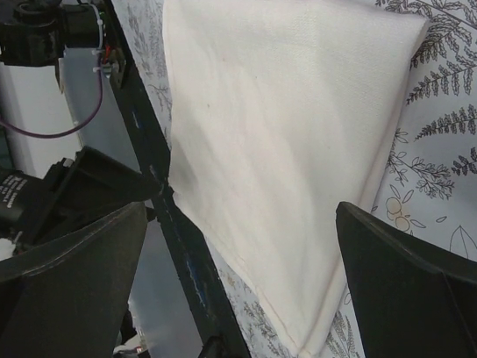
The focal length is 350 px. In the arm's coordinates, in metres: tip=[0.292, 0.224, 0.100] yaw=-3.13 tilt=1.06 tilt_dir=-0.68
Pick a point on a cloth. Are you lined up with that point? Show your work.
Cloth: pixel (287, 80)
Going straight down, the gripper lands at: (351, 178)
Error right in the picture ≈ -0.057 m
Error up in the picture ≈ 0.052 m
Picture right, in the arm's axes = (cos(yaw), sin(yaw)) = (cos(-3.13), sin(-3.13)) = (-1.000, -0.012)
Picture up, in the arm's axes = (-sin(yaw), cos(yaw)) = (0.012, -1.000)
Move = error right * picture right + error up * picture up = -0.057 * (-1.000, -0.012) + 0.052 * (0.012, -1.000) = (0.058, -0.051) m
Target = tip + move = (0.292, 0.224) + (0.058, -0.051) = (0.350, 0.173) m
Distance to move = sqrt(0.058^2 + (-0.051)^2) = 0.077 m
Lined up (within 0.02 m)? 0.077 >= 0.02, so no
